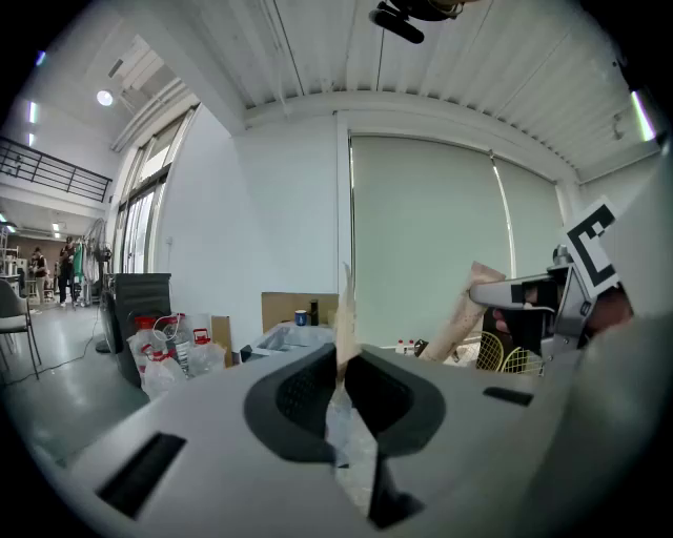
(1) The small blue cup near [302, 316] and point [403, 244]: which is further from the camera? Tell me briefly.
Solution: Point [403, 244] is the more distant one.
(2) Is the distance from the camera to point [354, 208] greater than the distance to the grey sink near [282, 339]?
Solution: Yes.
(3) Report the depth value at point [222, 302]. No need to be exact. Tell me briefly.
Solution: Looks like 4 ft.
(4) Judge whether point [261, 224] lies more than 3 ft away from the camera.
Solution: Yes.
(5) Estimate depth: point [296, 224]. No need to be exact. Tell me briefly.
Solution: The camera is 4 ft from point [296, 224].
(6) In this picture, how far from the camera is point [259, 308]? No need to be exact. Tell me briefly.
Solution: Depth: 4 ft.
